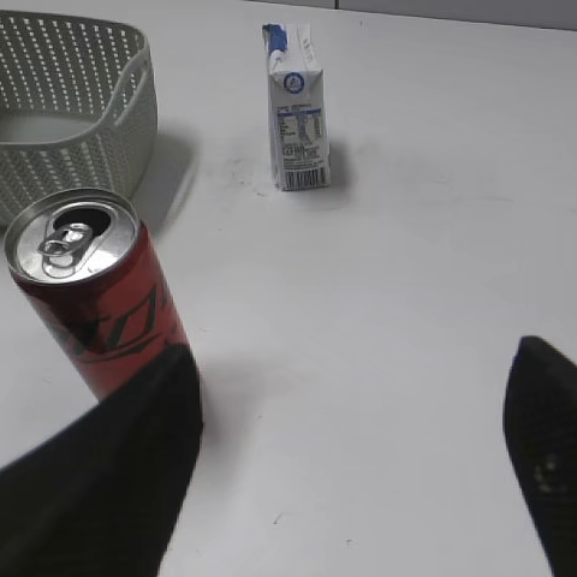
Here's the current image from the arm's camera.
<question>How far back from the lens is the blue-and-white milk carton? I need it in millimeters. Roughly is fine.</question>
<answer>437</answer>
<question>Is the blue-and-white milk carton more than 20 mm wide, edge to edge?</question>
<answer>Yes.</answer>
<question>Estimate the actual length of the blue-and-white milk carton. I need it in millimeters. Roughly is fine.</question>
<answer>124</answer>
